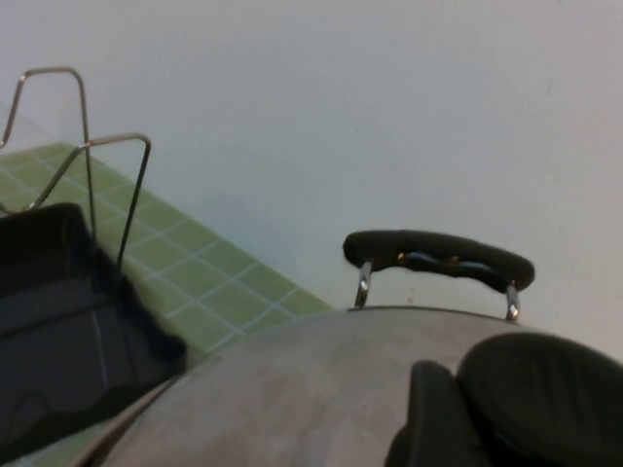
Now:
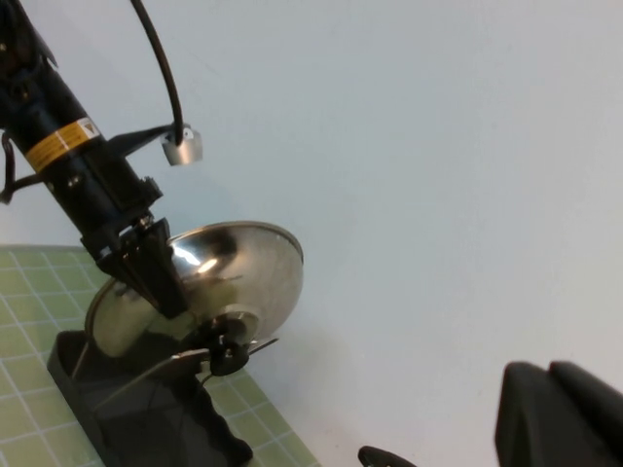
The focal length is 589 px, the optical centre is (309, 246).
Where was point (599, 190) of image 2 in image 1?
out of view
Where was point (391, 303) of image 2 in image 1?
[344, 28]
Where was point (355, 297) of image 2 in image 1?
[294, 51]
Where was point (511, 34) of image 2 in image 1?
out of view
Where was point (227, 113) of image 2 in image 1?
out of view
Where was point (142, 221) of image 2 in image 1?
moved
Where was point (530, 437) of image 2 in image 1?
on the gripper
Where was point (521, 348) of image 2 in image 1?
out of view
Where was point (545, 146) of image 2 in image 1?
out of view
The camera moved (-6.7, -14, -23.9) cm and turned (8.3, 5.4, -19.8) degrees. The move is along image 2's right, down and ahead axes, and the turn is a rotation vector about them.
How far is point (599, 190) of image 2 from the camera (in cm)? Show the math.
In image 1: out of view, so can't triangulate
Depth by eye ≈ 52.0 cm
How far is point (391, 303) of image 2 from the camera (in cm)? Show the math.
In image 1: (344, 28)
Lens distortion: small
Corrected for the turn = (344, 28) rotated by (-8.3, -5.4, 19.8) degrees = (343, 134)
Parallax in y = 134 - 303 = -169 px
Pixels from centre = 134 - 246 = -112 px
Depth = (focal length * move down - pixels from centre * move ahead) / parallax = (589 * (-14) - (-112) * (-23.9)) / (-169) = (-8246 - 2676.8) / (-169) = -10922.8 / (-169) = 64.6 cm
